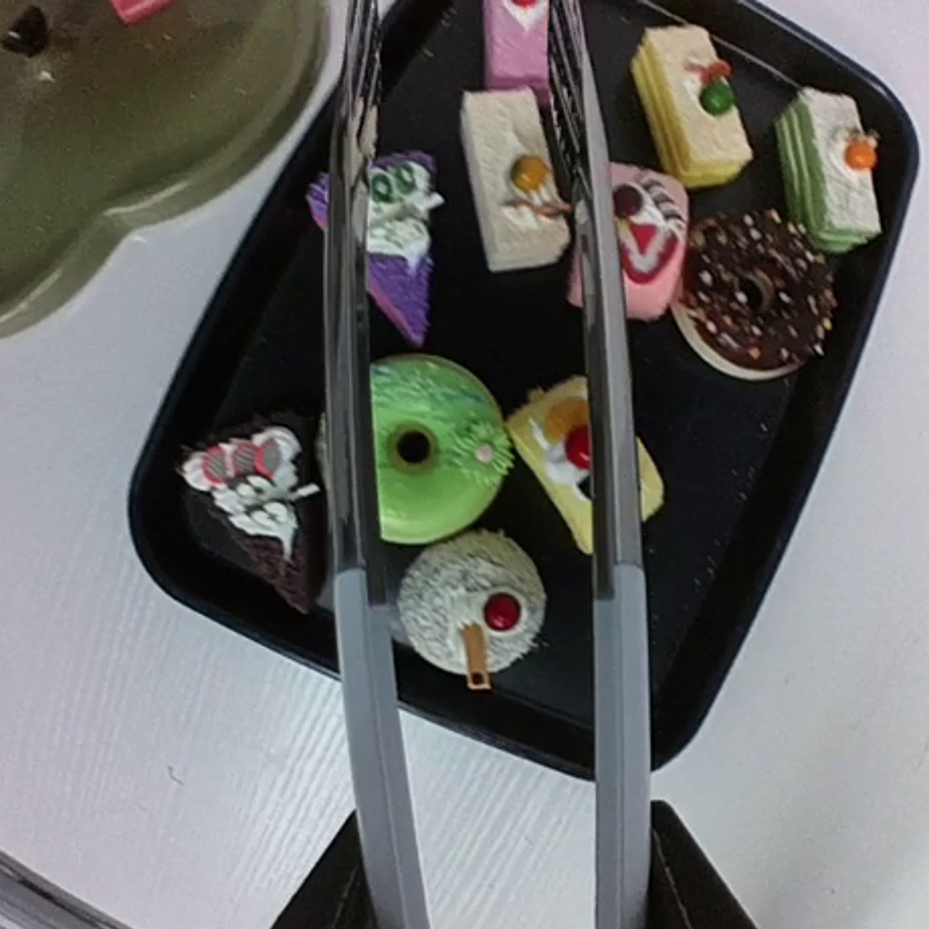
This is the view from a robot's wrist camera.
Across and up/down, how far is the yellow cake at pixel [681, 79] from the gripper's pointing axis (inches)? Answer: Shift 2.7 inches right and 5.0 inches up.
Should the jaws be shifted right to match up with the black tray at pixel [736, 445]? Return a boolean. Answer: True
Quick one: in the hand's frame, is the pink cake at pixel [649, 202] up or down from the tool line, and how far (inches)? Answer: In the tool frame, the vertical correction needed to align with the pink cake at pixel [649, 202] is 3.0 inches up.
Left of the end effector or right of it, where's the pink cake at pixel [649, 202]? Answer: The pink cake at pixel [649, 202]? right.
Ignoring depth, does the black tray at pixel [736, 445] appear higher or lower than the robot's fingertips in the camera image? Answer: The black tray at pixel [736, 445] is higher in the camera image.
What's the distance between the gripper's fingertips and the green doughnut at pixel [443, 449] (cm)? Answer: I'd put it at 16.6 centimeters.
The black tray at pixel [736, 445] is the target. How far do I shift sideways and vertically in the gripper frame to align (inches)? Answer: The gripper should go 3.7 inches right and 0.9 inches down.
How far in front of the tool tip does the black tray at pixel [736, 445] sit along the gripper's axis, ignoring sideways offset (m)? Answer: I'd say 0.199 meters.
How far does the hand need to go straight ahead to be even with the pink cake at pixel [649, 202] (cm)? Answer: 18.0 centimeters ahead.
